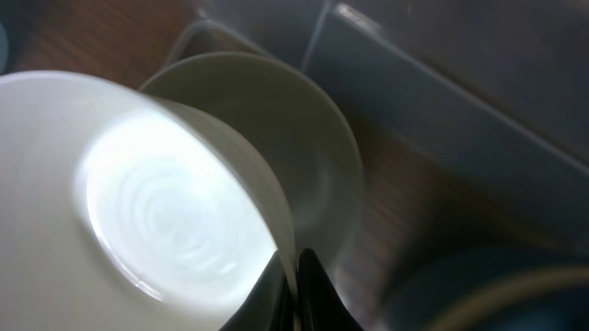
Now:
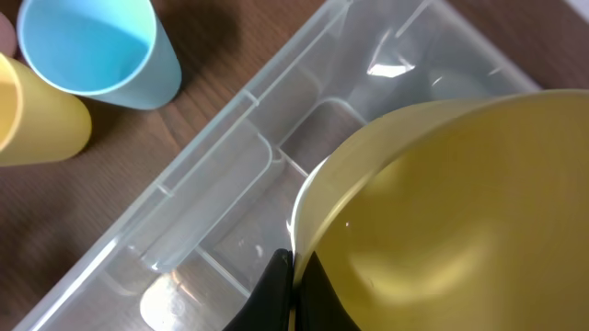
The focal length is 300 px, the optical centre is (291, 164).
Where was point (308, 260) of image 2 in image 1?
on the gripper
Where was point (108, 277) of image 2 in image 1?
out of view
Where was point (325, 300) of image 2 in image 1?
on the gripper
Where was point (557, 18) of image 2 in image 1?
out of view
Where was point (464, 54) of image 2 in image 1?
out of view
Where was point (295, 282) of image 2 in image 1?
on the gripper
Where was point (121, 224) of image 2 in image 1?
out of view
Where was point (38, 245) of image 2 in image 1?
out of view
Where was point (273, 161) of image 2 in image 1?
hidden
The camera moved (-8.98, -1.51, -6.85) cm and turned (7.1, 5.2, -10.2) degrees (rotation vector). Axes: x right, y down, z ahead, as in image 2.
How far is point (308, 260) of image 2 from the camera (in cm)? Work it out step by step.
Same point in image 1: it moves with the camera, so can't triangulate
Estimated depth ~ 8.0 cm
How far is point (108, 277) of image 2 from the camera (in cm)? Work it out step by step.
Same point in image 1: out of view, so can't triangulate
Estimated depth ~ 24.3 cm
